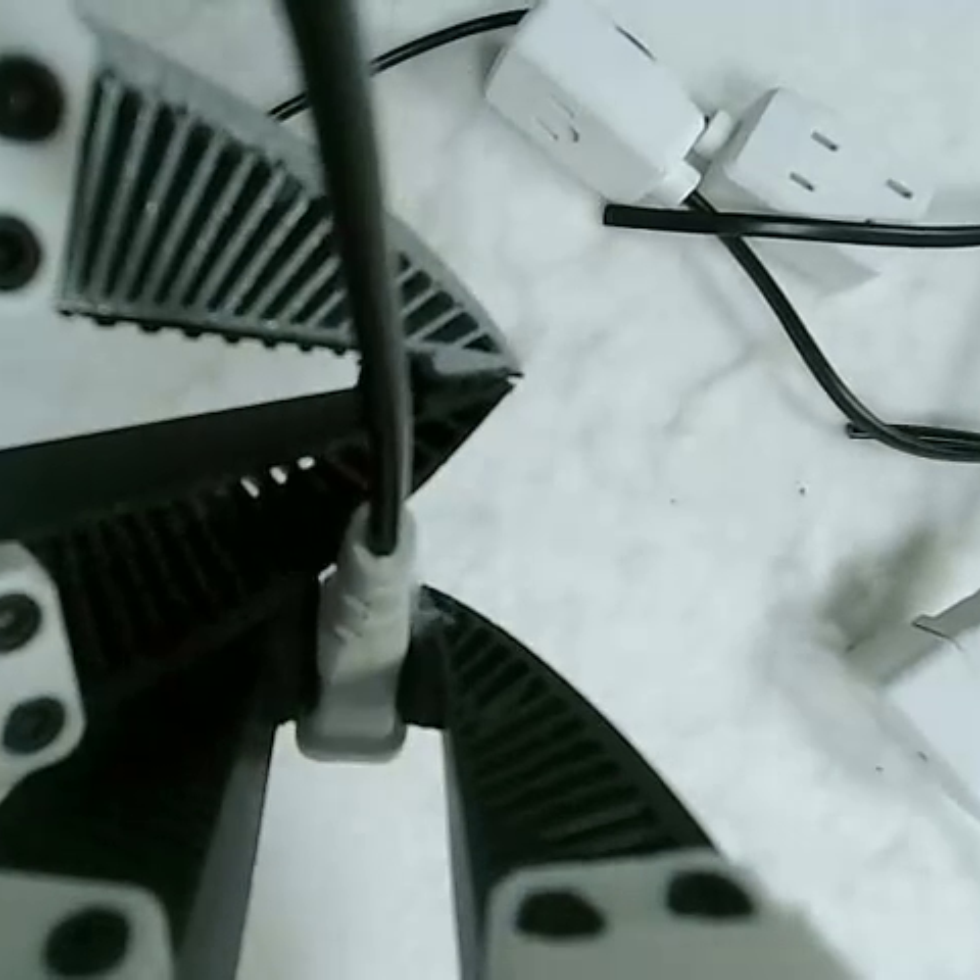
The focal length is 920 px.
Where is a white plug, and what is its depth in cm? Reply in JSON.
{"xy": [350, 703], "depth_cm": 12.2}
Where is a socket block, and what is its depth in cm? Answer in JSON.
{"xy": [591, 94], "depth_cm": 21.6}
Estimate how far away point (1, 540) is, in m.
0.09
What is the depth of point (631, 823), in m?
0.09
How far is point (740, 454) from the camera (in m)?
0.24
